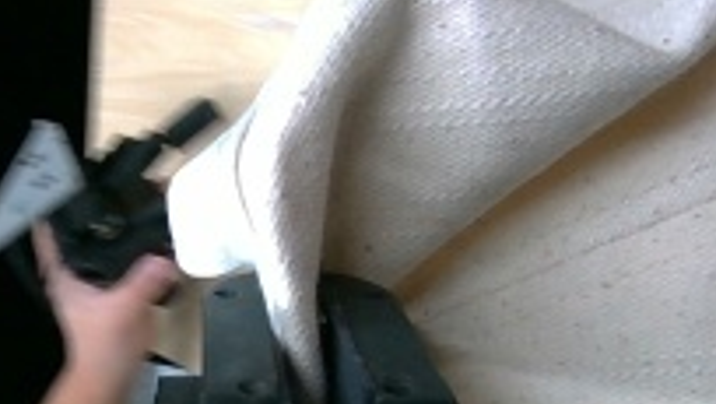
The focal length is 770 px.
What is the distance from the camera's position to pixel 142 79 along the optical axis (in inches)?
23.13

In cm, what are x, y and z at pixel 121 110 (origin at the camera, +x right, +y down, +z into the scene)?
(-19.3, -7.5, 60.9)

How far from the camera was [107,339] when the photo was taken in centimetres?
45.0

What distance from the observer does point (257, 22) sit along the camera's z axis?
1.642ft

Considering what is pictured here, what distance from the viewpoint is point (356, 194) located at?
0.383ft

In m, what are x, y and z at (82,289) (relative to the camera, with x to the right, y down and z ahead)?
(-0.170, 0.053, 0.448)

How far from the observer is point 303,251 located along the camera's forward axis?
9.4cm

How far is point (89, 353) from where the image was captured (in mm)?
451

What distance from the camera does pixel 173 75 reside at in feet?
1.837

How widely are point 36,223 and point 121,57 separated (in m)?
0.211

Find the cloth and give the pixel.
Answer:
(612, 184)

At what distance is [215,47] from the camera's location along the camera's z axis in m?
0.530
